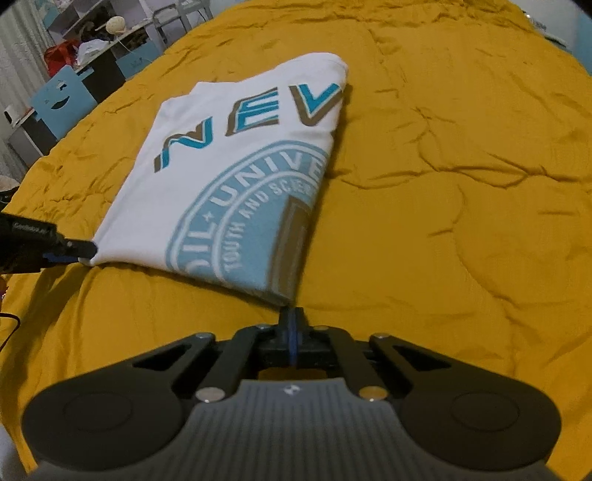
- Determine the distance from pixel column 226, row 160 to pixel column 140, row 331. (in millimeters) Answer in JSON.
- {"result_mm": 150}
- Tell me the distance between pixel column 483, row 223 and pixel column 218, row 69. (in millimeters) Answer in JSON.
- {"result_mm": 584}
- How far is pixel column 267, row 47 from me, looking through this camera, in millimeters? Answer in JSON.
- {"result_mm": 523}
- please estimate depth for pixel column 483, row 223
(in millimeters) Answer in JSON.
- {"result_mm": 161}
